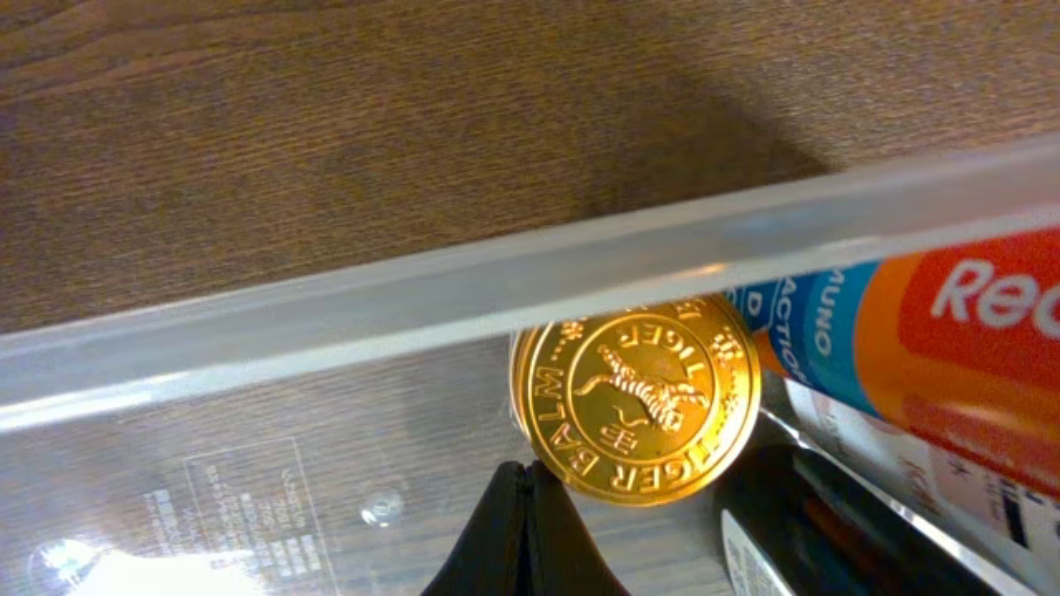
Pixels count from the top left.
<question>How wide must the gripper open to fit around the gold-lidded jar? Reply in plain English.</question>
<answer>That'd be about 0.04 m.</answer>
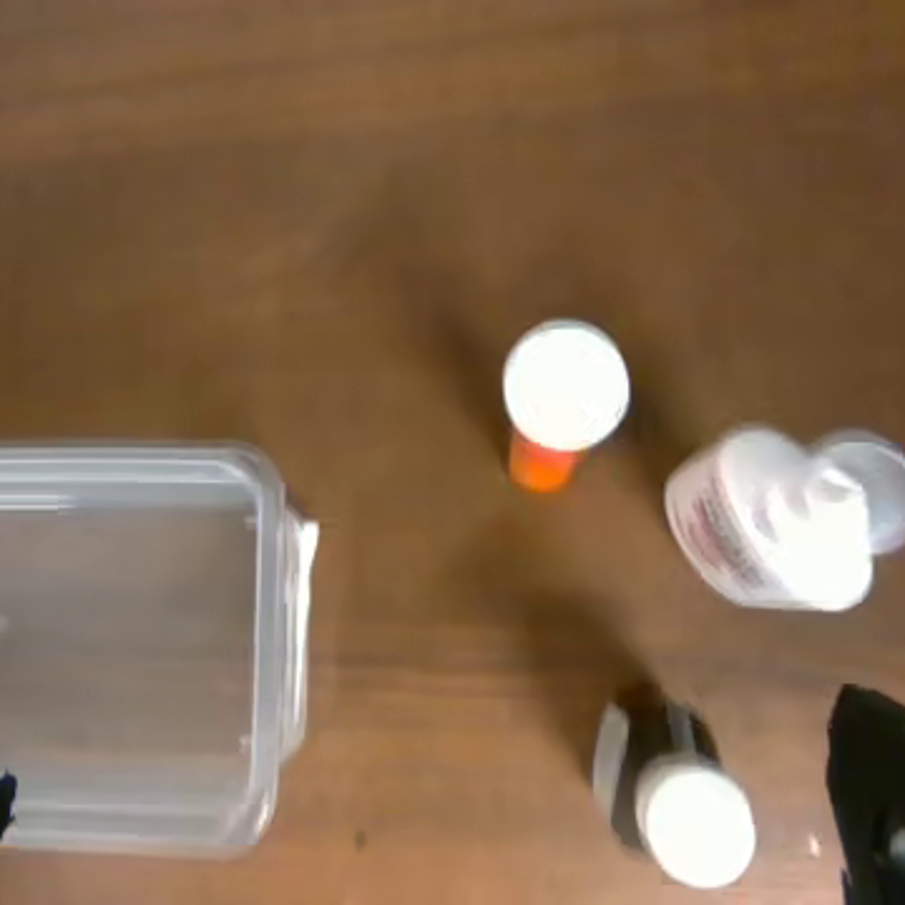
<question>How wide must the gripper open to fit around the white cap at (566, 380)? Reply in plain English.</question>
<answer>That'd be about 0.03 m.</answer>
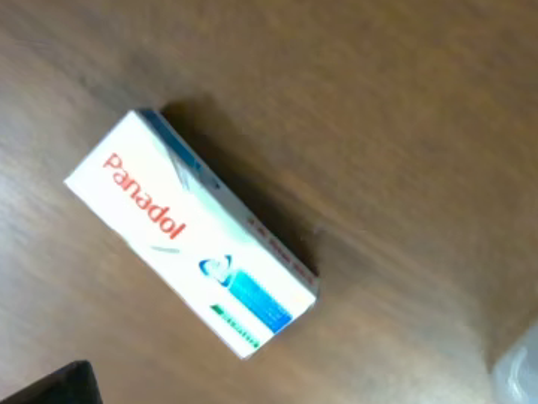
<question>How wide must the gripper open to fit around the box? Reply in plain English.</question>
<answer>That'd be about 0.05 m.</answer>
